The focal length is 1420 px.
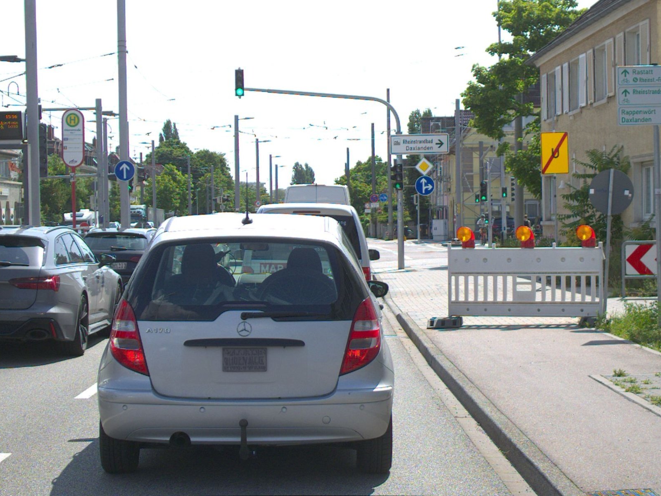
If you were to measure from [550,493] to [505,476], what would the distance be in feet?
2.39

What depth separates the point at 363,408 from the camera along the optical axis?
309 inches

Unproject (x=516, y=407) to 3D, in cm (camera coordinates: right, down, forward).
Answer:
(143, 122, 1092)

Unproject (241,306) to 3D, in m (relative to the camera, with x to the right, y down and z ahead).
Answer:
(-0.54, 0.35, 8.60)

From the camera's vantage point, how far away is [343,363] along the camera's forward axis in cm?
787

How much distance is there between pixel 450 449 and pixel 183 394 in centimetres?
243

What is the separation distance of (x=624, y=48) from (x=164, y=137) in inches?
558

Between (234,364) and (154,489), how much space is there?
2.92 feet

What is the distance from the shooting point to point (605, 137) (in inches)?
1390

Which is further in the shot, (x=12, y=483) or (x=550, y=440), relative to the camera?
(x=550, y=440)

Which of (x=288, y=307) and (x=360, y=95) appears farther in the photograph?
(x=360, y=95)

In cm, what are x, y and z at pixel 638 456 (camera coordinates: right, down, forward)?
(187, 126, 866)

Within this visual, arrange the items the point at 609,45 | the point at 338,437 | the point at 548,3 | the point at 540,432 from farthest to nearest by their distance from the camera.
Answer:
the point at 548,3
the point at 609,45
the point at 540,432
the point at 338,437

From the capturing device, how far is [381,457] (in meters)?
8.11

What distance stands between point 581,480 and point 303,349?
67.2 inches

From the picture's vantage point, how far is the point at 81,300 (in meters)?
15.4

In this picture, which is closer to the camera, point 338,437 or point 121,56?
point 338,437

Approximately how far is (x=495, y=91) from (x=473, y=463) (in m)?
36.9

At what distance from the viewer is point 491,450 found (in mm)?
9758

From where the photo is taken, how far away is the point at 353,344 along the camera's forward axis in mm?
7901

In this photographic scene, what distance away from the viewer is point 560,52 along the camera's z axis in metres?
39.8

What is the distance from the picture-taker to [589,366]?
13.8 meters

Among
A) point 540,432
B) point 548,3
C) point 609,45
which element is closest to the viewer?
point 540,432
